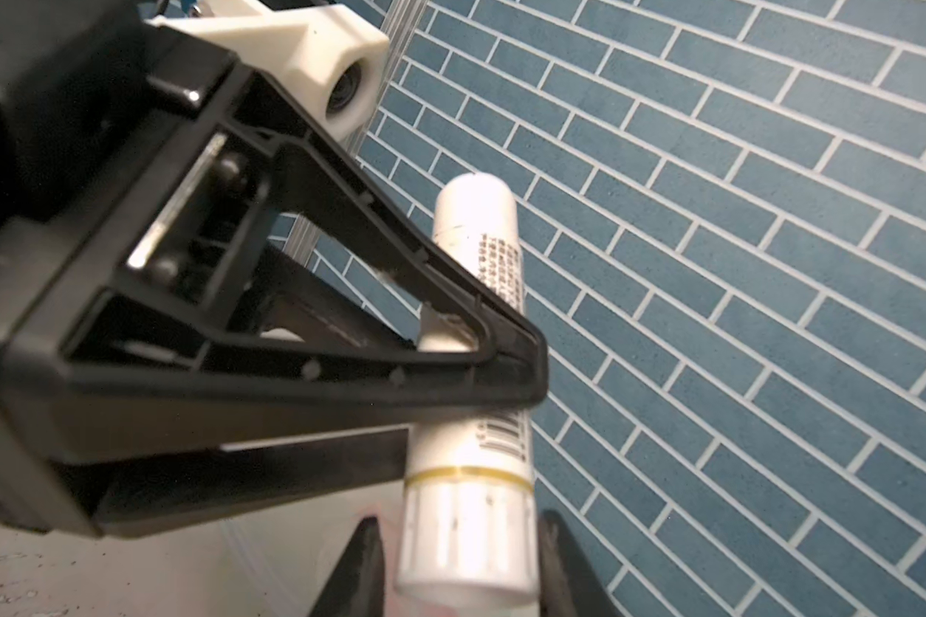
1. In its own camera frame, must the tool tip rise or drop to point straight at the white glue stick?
Up.
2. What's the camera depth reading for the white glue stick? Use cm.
8.4 centimetres.
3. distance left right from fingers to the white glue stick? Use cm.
0.3 centimetres right.
